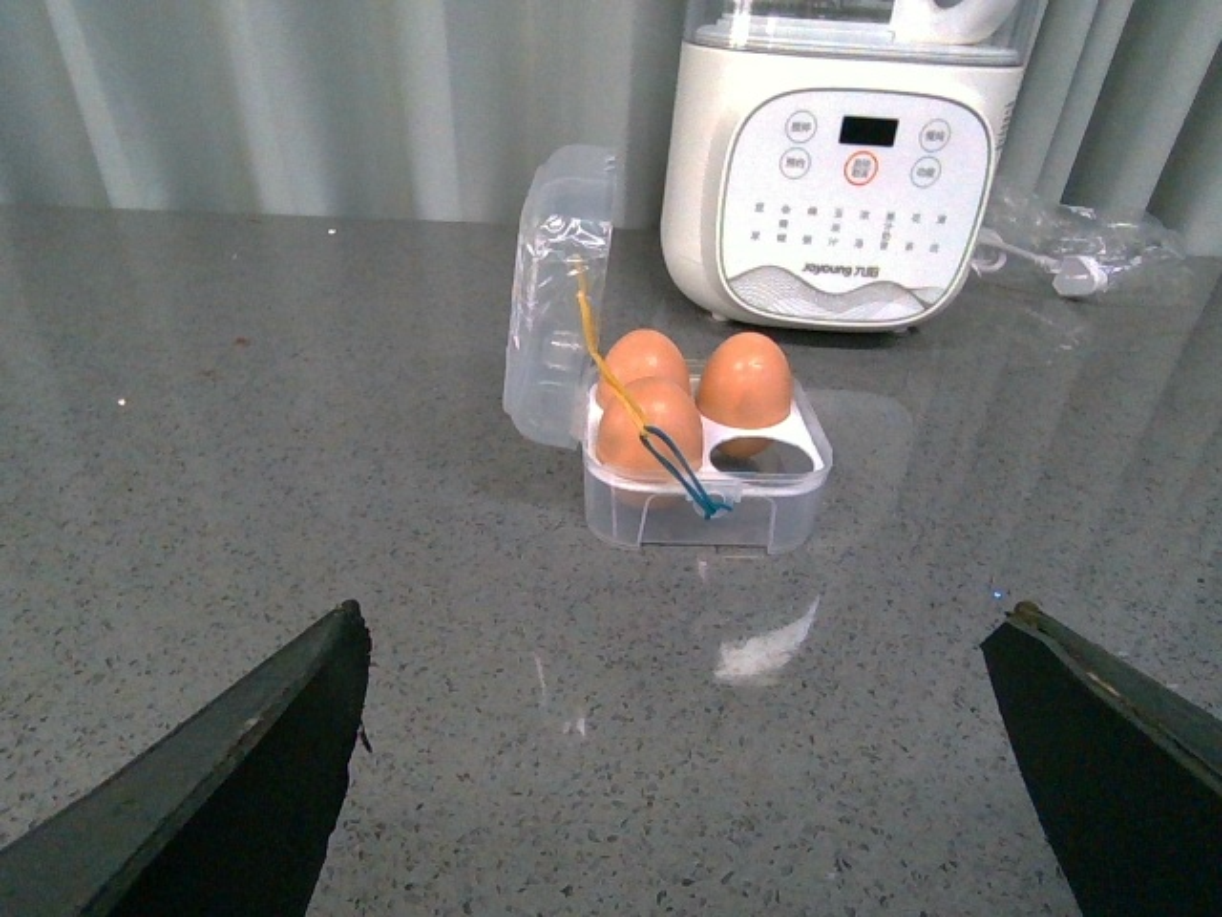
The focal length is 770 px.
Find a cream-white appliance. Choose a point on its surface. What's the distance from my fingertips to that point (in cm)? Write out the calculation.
Where the fingertips would meet: pixel (677, 631), depth ≈ 10.2 cm
Cream-white appliance: pixel (837, 134), depth ≈ 41.6 cm
Ahead = object depth − fingertip depth = 41.6 − 10.2 = 31.4 cm
Right of the fingertips ≈ 11.6 cm
Down from the fingertips ≈ -20.6 cm
Distance = √(ahead² + right² + down²) = √(31.4² + 11.6² + (-20.6)²) = 39.3 cm
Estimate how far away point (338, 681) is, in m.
0.090
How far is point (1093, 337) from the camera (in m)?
0.539
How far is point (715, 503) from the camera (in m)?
0.292
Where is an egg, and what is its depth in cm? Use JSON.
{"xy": [642, 354], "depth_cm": 32.6}
